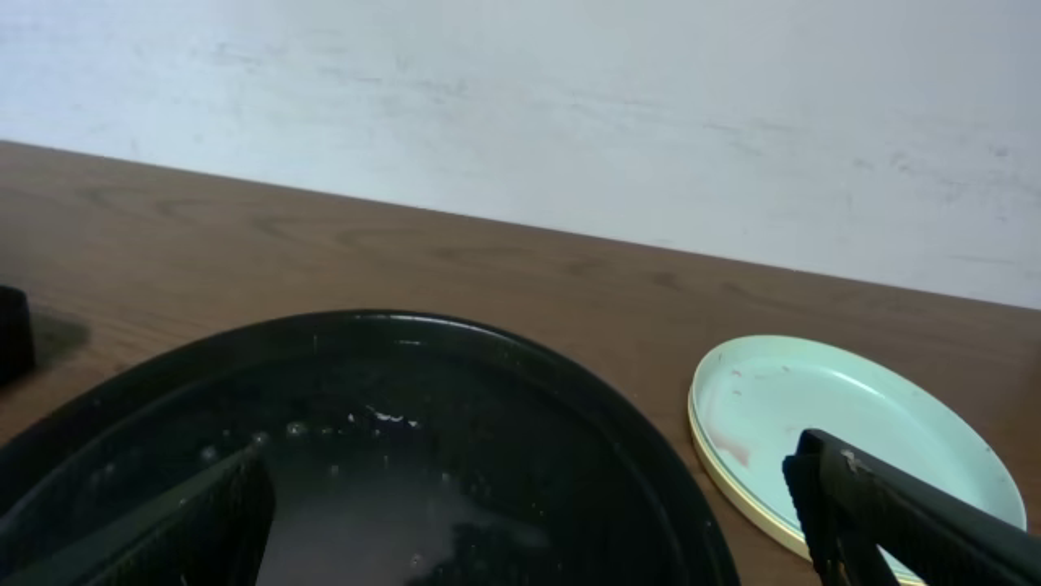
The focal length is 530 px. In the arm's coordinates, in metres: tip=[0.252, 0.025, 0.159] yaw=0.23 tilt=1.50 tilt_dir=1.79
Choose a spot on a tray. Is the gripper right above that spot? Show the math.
Tray: pixel (409, 349)
Spot straight below the gripper: below the image
Gap right in the image ≈ -0.062 m
Gap up in the image ≈ 0.248 m
Image right, in the arm's axes = (cos(yaw), sin(yaw)) = (cos(0.23), sin(0.23)) = (0.974, 0.228)
Image up, in the arm's axes = (-sin(yaw), cos(yaw)) = (-0.228, 0.974)
Move = gap right × image right + gap up × image up = -0.062 × (0.974, 0.228) + 0.248 × (-0.228, 0.974) = (-0.117, 0.227) m
Target = tip + move = (0.252, 0.025) + (-0.117, 0.227) = (0.135, 0.252) m
Distance to move = √((-0.117)² + 0.227²) = 0.255 m
Lined up (within 0.02 m)? 0.255 ≥ 0.02, so no
